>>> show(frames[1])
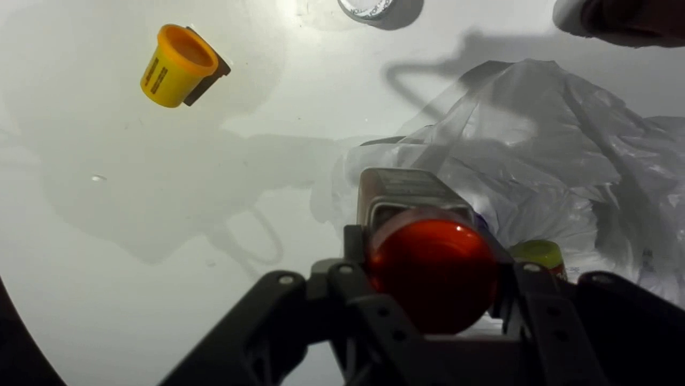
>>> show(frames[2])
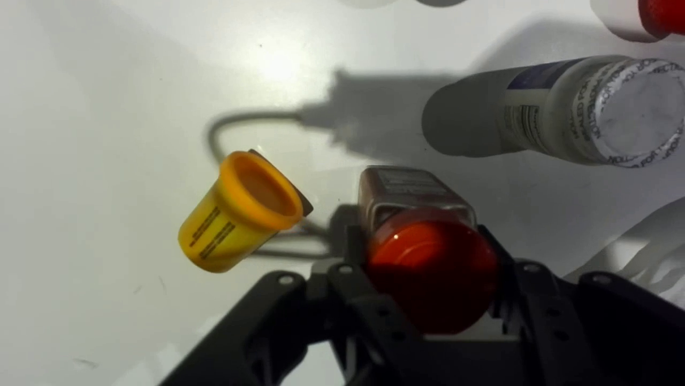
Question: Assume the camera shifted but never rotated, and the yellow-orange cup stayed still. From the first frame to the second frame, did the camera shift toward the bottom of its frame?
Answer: no

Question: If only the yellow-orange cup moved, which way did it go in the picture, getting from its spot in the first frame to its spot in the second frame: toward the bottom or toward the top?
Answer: toward the bottom

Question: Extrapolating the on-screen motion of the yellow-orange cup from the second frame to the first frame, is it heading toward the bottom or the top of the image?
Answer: the top

